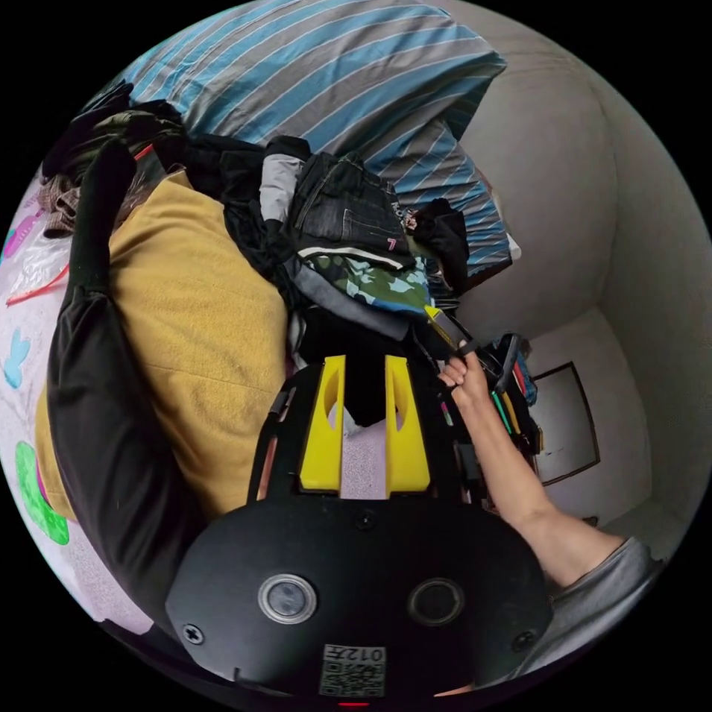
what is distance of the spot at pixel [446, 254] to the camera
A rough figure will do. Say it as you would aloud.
Seventy-six centimetres.
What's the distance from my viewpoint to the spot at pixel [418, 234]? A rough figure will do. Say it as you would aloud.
Seventy-four centimetres.
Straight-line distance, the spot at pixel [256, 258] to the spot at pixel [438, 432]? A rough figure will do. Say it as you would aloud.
Forty-three centimetres.
